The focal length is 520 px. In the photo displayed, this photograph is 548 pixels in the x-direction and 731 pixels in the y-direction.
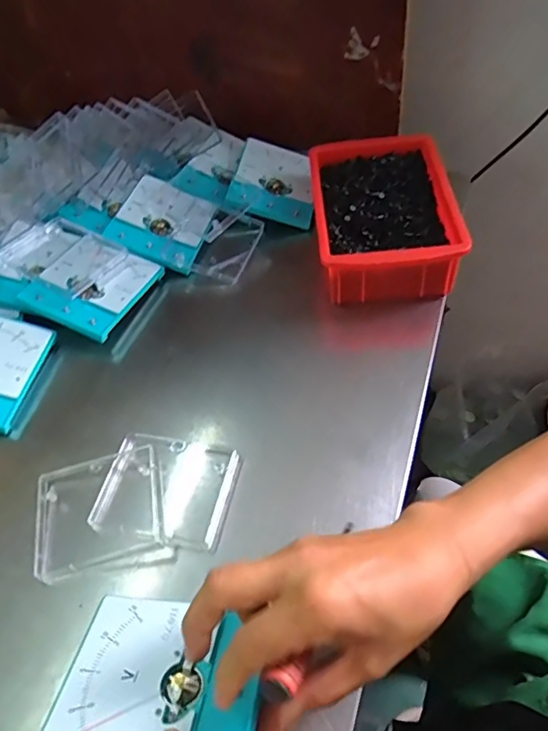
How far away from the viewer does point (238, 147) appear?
2.150 feet

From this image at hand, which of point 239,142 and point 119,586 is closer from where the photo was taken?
point 119,586

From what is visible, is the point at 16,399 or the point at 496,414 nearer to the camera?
the point at 16,399

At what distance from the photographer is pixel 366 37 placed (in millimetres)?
568

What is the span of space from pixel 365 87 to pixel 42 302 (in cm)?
41.7

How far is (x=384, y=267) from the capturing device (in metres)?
0.49

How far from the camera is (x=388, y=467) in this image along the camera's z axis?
1.344 feet

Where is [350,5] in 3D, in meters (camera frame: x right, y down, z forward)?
(0.078, -0.357, 0.556)

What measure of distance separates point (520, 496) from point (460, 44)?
35.65 inches

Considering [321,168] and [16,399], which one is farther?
[321,168]

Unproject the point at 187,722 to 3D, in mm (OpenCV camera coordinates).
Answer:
(-45, 185, 256)

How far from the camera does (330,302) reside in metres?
0.53

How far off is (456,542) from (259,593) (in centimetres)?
10.8

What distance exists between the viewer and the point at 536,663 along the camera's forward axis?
1.525 ft

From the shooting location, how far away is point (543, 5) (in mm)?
752

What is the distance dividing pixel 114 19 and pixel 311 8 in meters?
0.23

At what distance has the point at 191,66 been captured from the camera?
65.4 cm

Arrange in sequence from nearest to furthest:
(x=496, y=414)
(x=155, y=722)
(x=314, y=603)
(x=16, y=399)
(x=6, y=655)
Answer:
1. (x=314, y=603)
2. (x=155, y=722)
3. (x=6, y=655)
4. (x=16, y=399)
5. (x=496, y=414)

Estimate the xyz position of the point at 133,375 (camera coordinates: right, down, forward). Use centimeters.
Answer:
(-13.3, 1.1, 50.0)

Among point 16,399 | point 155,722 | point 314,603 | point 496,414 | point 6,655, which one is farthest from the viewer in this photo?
point 496,414

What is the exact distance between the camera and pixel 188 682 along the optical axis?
0.894 feet

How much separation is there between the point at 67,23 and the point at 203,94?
0.577 feet

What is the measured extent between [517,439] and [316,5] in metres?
0.77
